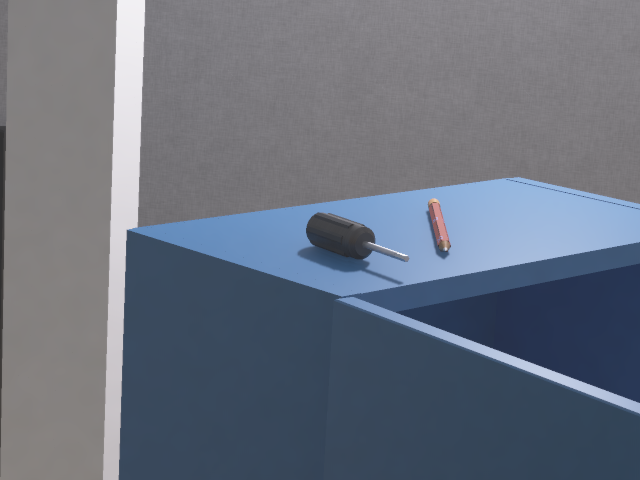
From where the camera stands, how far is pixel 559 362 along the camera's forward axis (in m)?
1.398

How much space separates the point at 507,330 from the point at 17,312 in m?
1.939

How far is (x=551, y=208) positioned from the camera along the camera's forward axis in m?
1.311

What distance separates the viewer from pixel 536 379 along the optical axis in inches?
35.05

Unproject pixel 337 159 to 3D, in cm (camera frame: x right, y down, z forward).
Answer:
(3.9, -17.7, 395.6)

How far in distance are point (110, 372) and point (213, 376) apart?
1.947 metres

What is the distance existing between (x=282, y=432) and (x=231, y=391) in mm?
49

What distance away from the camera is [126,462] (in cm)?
119.0

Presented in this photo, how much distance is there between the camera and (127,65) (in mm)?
2930

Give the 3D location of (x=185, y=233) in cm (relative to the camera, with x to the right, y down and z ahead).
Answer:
(-8.7, -0.4, 116.2)

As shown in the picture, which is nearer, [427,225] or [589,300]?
[427,225]

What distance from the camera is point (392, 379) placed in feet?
3.219

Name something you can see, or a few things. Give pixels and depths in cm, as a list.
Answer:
- pencil (439, 225): 119.1 cm

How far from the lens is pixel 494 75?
3.907 m

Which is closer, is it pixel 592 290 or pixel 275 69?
pixel 592 290

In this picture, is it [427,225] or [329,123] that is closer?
[427,225]

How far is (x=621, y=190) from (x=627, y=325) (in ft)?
8.697

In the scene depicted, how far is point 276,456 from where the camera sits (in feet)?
3.537
